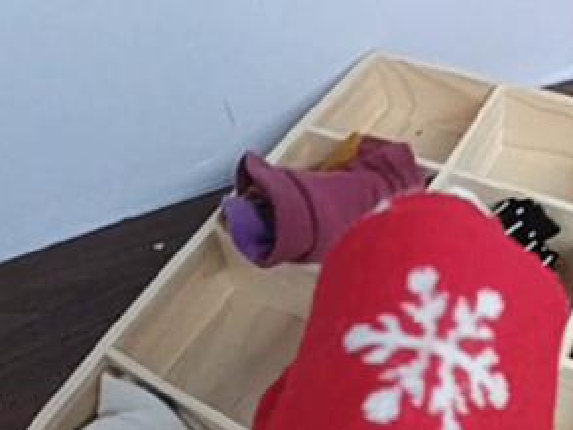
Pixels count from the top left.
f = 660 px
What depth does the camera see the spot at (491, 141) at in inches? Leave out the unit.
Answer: 14.4
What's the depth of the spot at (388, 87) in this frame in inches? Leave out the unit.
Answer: 16.3
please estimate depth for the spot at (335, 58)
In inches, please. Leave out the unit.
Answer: 15.9
